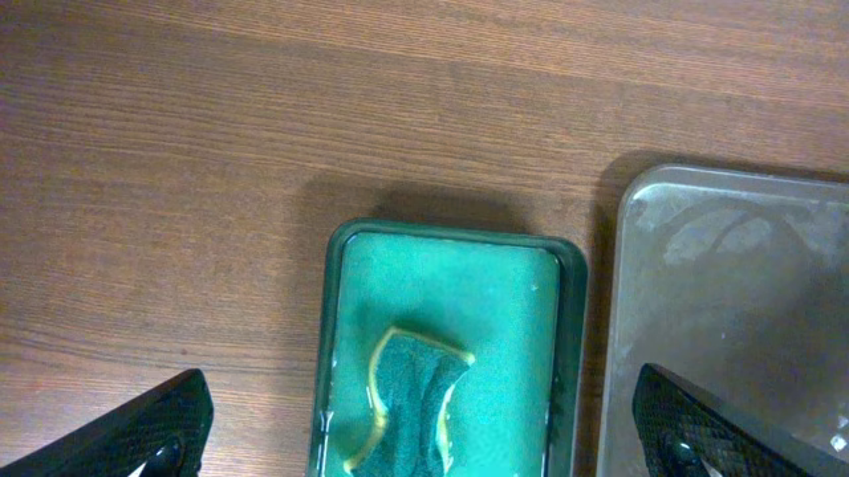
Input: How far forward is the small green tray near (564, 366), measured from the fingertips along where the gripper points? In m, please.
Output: 0.184 metres.
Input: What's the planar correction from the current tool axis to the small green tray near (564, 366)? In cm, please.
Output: Right: 10.8 centimetres and down: 16.2 centimetres.
